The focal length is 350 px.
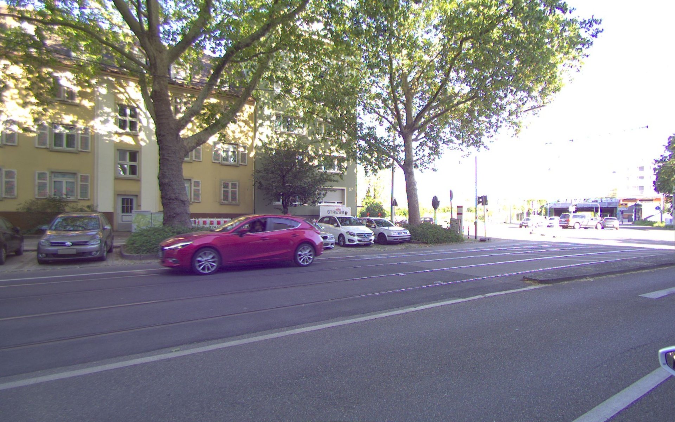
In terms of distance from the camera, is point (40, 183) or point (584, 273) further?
point (40, 183)

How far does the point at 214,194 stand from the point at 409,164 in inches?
579

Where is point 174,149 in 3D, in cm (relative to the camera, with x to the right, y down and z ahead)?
(-676, -250, 1413)

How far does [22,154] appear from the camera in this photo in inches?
805

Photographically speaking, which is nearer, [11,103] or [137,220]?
[137,220]

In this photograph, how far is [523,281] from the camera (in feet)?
24.7

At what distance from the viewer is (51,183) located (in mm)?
21371

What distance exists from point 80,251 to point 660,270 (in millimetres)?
17043

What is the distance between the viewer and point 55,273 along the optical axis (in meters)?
8.14

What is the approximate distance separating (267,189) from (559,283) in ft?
70.2

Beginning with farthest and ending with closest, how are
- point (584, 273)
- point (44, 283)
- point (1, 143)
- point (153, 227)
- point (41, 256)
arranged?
1. point (1, 143)
2. point (153, 227)
3. point (41, 256)
4. point (584, 273)
5. point (44, 283)

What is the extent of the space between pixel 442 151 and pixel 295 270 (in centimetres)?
2067

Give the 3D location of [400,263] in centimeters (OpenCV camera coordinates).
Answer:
(177, 140, 1013)

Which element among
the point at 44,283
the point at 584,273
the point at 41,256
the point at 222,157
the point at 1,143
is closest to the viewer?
the point at 44,283

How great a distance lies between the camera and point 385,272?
27.9 ft

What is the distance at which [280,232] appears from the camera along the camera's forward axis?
9.48 m

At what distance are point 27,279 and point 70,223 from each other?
6.09 metres

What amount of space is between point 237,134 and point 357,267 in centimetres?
2157

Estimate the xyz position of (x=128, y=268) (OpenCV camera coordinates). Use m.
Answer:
(-5.46, 1.35, 8.94)

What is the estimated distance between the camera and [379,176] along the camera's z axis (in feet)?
235

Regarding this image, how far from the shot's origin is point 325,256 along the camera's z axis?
10259 millimetres

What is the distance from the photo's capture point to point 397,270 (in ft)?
29.1

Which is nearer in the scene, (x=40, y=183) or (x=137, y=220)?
(x=137, y=220)
